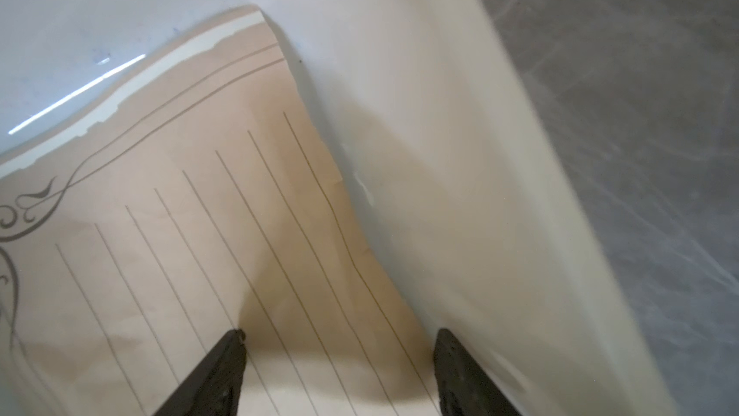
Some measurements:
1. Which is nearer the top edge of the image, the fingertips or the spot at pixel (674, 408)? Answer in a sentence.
The fingertips are closer to the top edge than the spot at pixel (674, 408).
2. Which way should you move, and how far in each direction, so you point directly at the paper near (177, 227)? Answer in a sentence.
You'd go 5.4 cm to the left and 2.9 cm up.
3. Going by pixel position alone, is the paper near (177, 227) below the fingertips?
No.
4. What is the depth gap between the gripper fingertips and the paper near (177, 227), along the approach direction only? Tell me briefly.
The paper near (177, 227): 2.0 cm.
